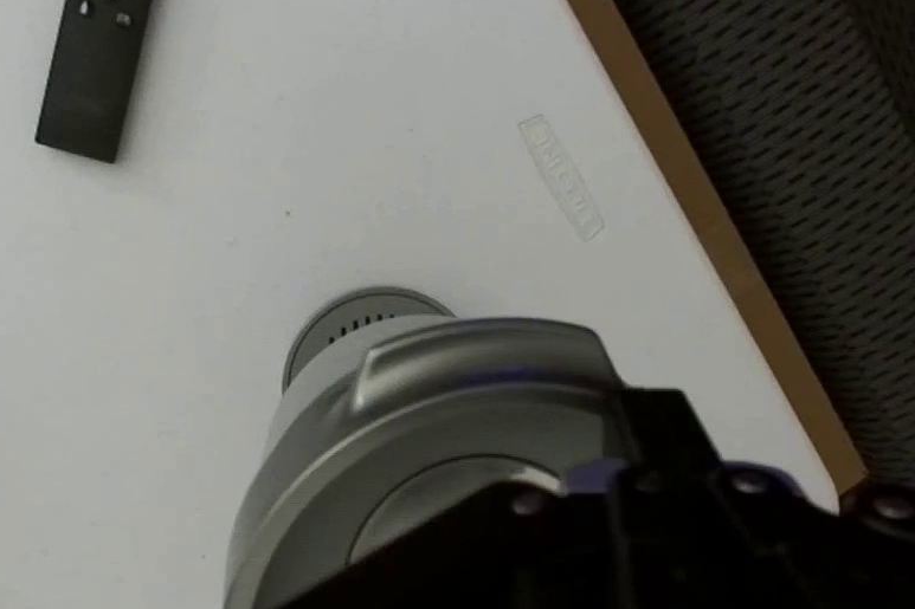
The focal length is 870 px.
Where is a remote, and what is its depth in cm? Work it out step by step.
Pixel: (105, 11)
Edge pixels: (61, 24), (141, 42)
Size in the image = √((141 − 61)² + (42 − 24)²) = 82 px
True size ≈ 3.9 cm
Distance from the camera = focal length × true size / size in the image = 870 × 3.9 / 82 = 41.4 cm
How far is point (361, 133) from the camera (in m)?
0.478
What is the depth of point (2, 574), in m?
0.485
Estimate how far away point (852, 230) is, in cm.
60.2
